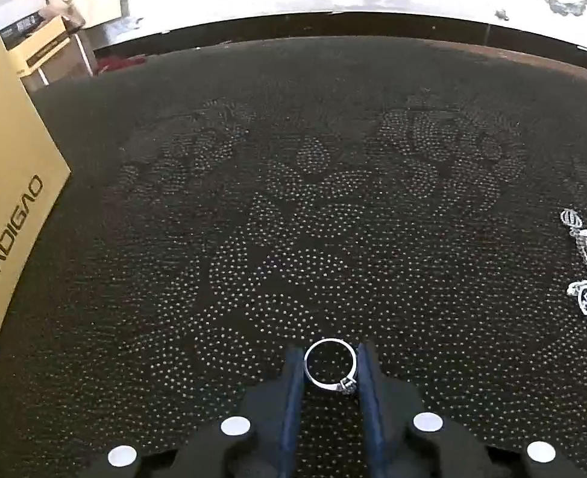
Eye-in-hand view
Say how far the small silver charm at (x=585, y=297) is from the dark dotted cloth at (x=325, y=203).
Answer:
Roughly 0.128m.
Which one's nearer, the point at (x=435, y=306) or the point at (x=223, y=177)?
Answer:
Closer: the point at (x=435, y=306)
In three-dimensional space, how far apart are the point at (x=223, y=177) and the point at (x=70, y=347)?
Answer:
Close to 0.113m.
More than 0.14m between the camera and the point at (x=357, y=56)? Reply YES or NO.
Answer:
YES
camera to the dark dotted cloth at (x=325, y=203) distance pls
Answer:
The camera is 0.170m from the dark dotted cloth at (x=325, y=203).
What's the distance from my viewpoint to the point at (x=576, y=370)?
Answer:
Its depth is about 0.106m.
